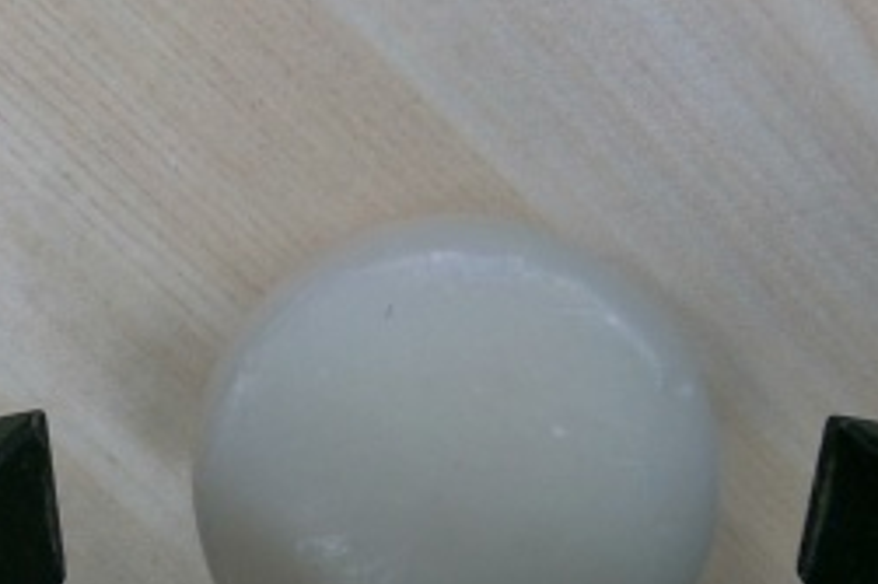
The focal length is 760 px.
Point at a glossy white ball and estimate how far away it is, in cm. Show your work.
Pixel: (459, 470)
Edge pixels: (194, 477), (715, 477)
Size in the image = 715 − 194 = 521 px
Actual size ≈ 6.6 cm
Distance = focal length × actual size / size in the image = 760 × 6.6 / 521 = 9.6 cm
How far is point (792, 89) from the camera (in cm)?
11.4
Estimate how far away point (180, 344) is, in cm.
12.3
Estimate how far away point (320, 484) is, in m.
0.093
